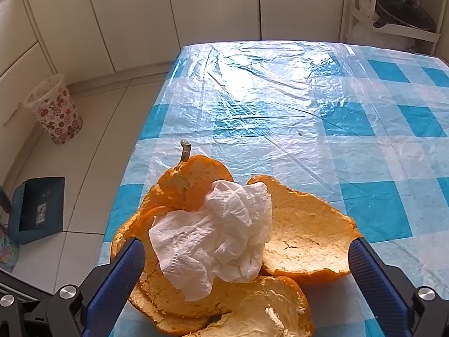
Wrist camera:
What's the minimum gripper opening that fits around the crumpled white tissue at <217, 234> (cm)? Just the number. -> 4.9
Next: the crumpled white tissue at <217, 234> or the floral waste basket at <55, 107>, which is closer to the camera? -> crumpled white tissue
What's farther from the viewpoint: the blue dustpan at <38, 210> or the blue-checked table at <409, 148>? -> blue dustpan
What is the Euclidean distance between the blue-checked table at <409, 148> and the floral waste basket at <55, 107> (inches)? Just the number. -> 44.4
